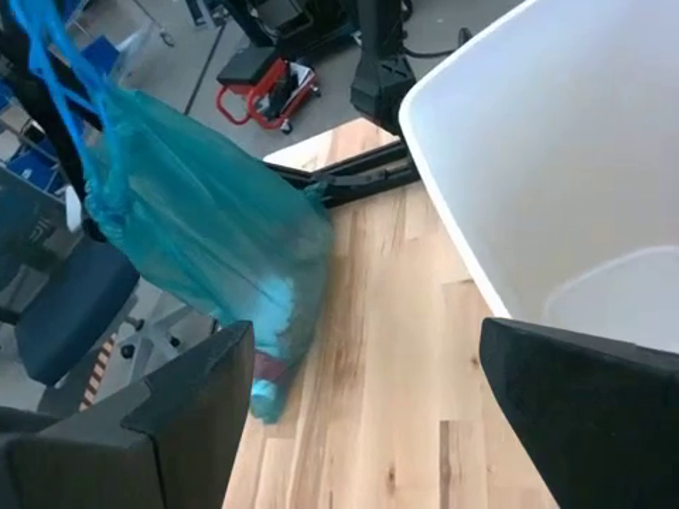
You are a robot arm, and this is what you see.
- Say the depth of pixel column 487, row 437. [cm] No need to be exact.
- About 43 centimeters.
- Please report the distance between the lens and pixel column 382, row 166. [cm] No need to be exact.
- About 69 centimeters.
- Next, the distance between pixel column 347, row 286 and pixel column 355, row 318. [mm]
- About 54 millimeters.
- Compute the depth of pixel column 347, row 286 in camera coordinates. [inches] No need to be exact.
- About 24 inches.
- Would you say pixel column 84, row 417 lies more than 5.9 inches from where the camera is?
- Nope.
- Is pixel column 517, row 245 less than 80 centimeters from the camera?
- Yep.
